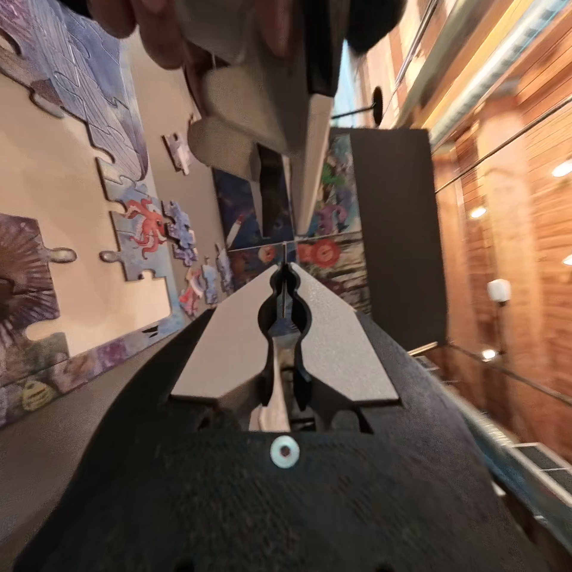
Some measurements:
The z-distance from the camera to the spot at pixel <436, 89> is 311 centimeters.
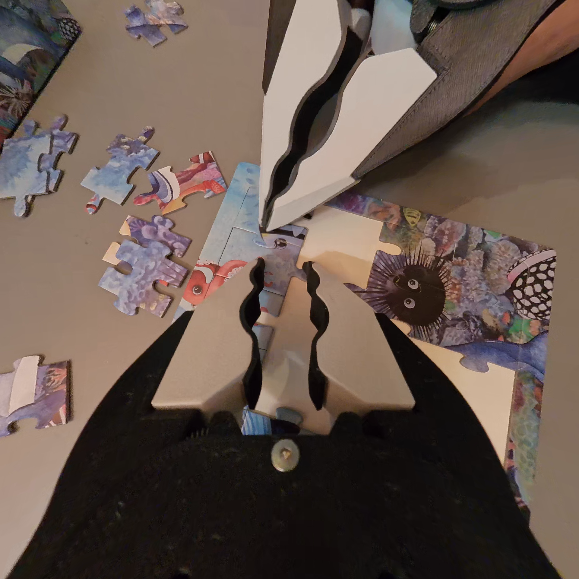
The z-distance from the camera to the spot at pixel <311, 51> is 10 centimeters.
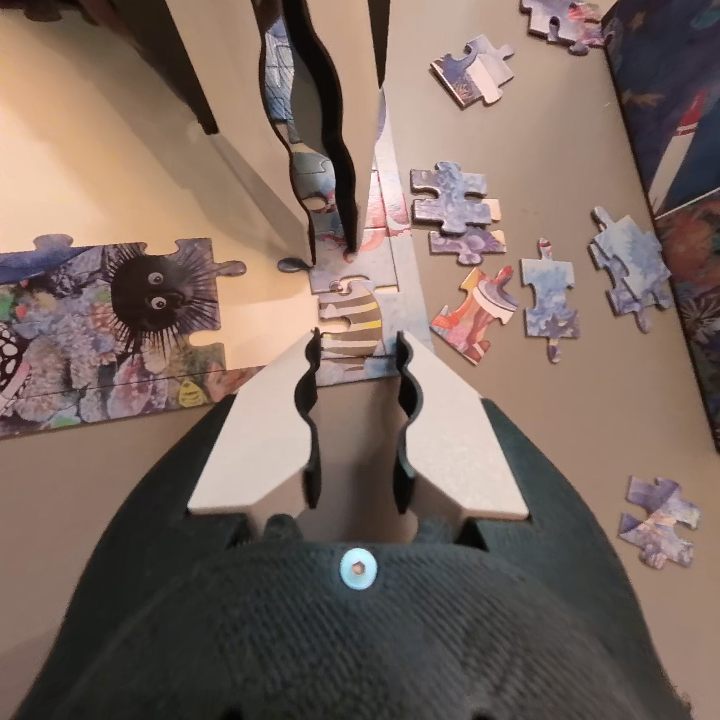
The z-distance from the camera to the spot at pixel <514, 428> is 8 centimeters.
